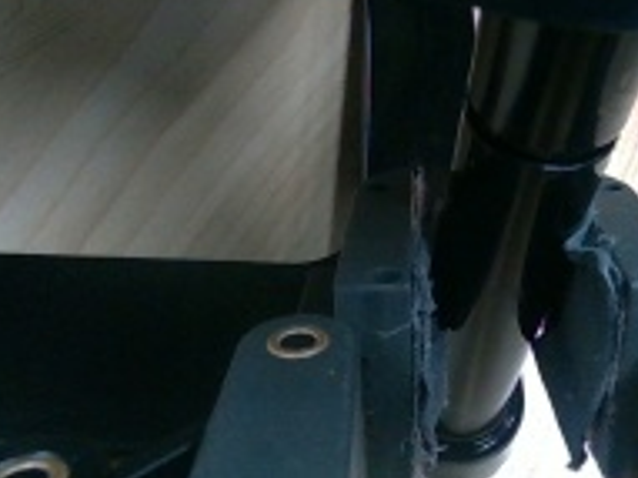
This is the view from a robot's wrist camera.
Give me the range from the camera to the point at (172, 158). A rough figure will do.
roughly 0.17 metres
What's the straight distance from the point at (275, 392) over to the point at (172, 158)? A rough figure will do.
roughly 0.11 metres
For the log: distance between the point at (455, 329) and the point at (562, 158)? A rough figure will do.
roughly 0.03 metres
Is it the point at (626, 369) or the point at (192, 162) that's farther from the camera?
the point at (192, 162)
How far from the camera would you say the point at (275, 392) is? A rough figure will do.
roughly 0.07 metres
How far is the point at (562, 158) from where the picture was taken? A rough figure will do.
roughly 0.08 metres
Pick the farther one: the point at (165, 272) or the point at (455, 329).
the point at (165, 272)
I need the actual distance from the point at (626, 369) to the point at (165, 272), not the on-screen one. A rough figure will do.
roughly 0.10 metres
